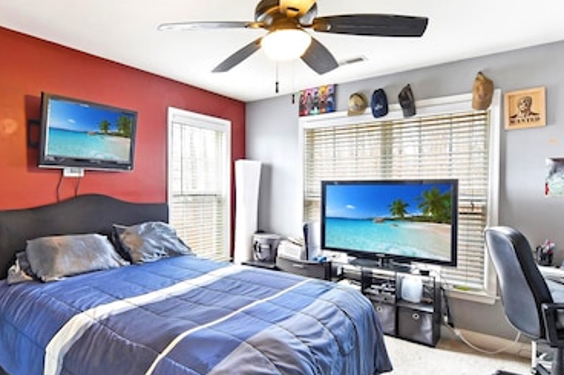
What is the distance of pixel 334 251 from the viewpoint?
151 inches

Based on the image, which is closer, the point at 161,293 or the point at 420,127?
the point at 161,293

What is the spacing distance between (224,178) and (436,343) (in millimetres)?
2698

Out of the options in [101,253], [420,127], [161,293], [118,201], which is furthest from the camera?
[420,127]

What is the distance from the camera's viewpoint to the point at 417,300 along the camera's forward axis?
3409 mm

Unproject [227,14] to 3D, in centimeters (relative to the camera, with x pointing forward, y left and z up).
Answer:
(235, 38, 113)

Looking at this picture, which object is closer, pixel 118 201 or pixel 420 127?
pixel 118 201

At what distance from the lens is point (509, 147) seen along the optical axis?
131 inches

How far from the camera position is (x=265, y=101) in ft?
15.1

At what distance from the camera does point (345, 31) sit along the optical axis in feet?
6.23

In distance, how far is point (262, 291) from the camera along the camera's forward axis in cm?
212

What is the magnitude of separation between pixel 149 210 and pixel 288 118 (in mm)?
1994

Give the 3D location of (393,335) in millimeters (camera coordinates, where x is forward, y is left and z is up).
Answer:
(3470, -949, -1341)

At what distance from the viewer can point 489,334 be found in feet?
11.2

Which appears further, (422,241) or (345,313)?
(422,241)

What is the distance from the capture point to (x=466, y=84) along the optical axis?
11.4ft

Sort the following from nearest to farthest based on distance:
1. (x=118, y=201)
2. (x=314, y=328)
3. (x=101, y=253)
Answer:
(x=314, y=328)
(x=101, y=253)
(x=118, y=201)

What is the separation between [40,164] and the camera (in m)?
2.47

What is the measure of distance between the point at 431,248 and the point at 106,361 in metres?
2.75

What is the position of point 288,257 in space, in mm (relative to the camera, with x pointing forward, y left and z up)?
(3844, -26, -737)

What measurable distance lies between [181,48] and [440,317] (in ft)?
10.4

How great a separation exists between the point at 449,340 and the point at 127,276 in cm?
284

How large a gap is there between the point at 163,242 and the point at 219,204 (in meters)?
1.45
